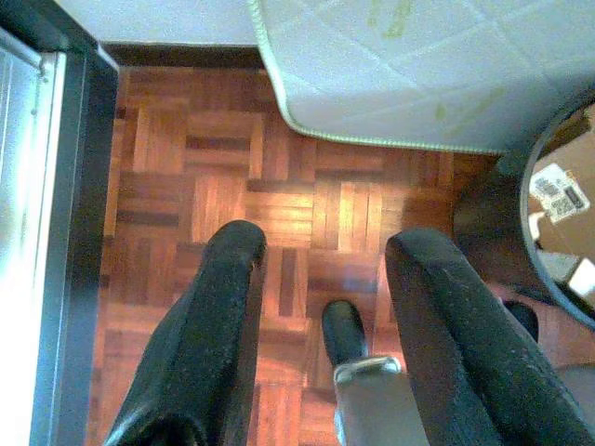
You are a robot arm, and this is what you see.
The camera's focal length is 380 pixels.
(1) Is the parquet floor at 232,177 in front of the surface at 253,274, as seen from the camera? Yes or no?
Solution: No.
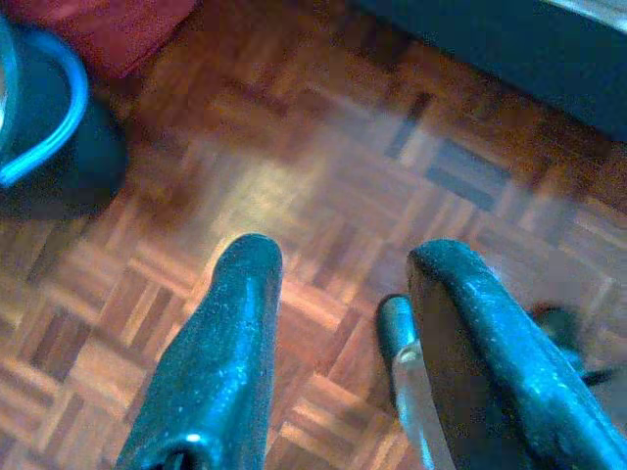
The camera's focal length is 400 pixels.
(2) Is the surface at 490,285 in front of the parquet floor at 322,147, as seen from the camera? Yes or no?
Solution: Yes.
